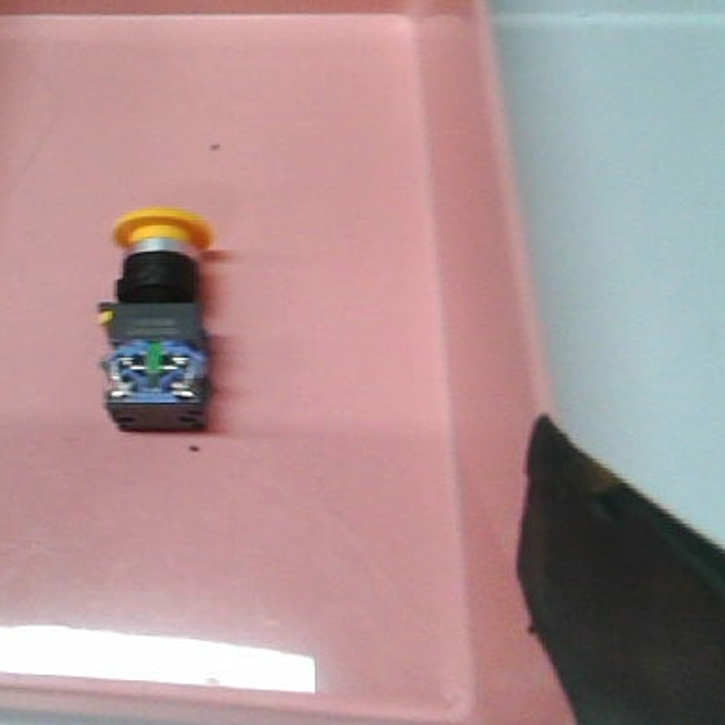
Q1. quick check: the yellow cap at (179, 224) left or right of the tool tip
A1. Left

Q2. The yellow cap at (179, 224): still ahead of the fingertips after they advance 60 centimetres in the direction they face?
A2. Nope

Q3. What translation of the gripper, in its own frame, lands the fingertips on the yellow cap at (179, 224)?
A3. Left 2.3 centimetres, down 3.4 centimetres, forward 23.3 centimetres

